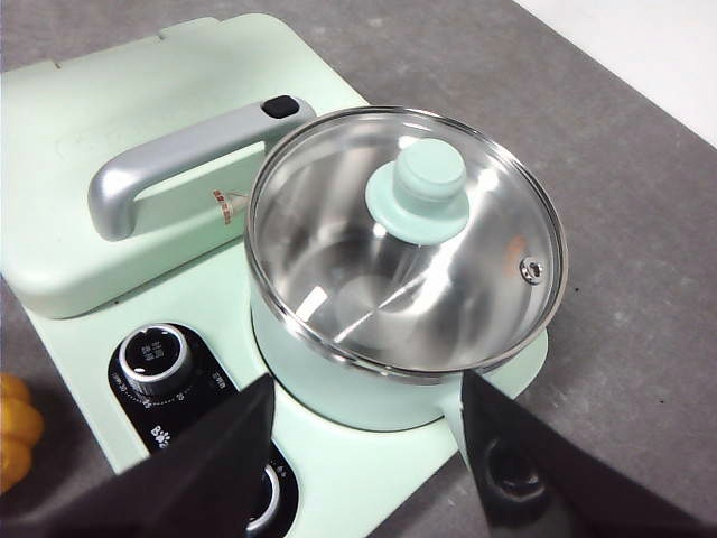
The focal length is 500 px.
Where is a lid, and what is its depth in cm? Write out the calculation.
Location: (407, 243)
Edges: (252, 198), (563, 288)
Size in pixels = sqrt((563 - 252)**2 + (288 - 198)**2) = 324 px
Physical size ~ 15.3 cm
Distance from the camera = focal length * physical size / size in pixels = 500 * 15.3 / 324 = 23.6 cm
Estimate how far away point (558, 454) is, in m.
0.082
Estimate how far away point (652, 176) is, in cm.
52.2
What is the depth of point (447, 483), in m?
0.325
